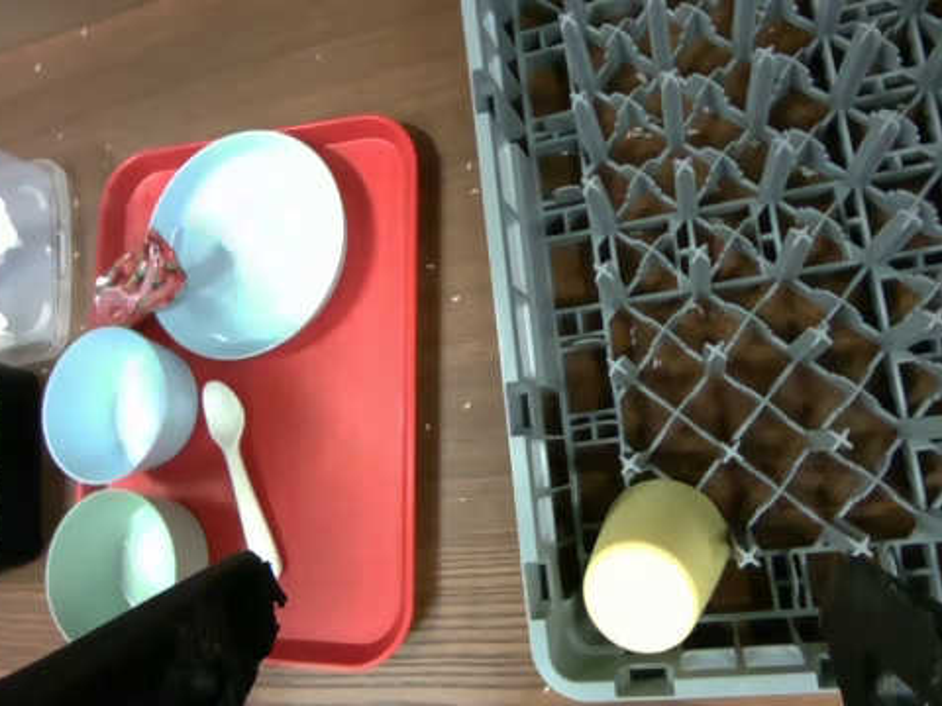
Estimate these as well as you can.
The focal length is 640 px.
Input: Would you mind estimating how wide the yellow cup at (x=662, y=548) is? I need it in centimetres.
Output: 6.2 cm.
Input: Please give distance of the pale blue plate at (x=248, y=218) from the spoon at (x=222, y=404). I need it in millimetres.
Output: 154 mm.
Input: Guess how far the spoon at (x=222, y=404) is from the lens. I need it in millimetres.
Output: 493 mm.
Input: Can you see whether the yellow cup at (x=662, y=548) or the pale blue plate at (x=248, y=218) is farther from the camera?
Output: The pale blue plate.
